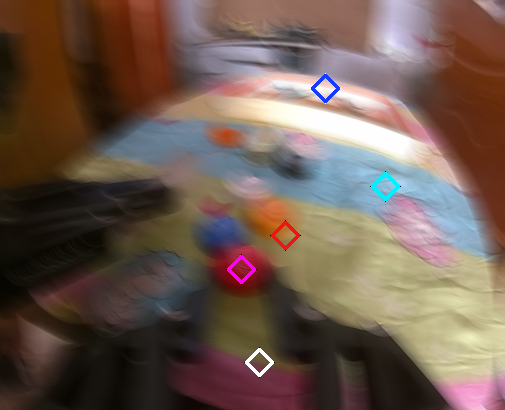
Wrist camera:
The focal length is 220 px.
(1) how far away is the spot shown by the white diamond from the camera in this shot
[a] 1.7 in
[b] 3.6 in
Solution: b
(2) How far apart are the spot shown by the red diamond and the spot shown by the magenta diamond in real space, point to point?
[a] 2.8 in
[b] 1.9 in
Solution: b
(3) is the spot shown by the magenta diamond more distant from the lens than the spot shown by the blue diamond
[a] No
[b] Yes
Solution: a
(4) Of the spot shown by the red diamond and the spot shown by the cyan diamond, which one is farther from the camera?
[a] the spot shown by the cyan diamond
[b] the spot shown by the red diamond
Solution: a
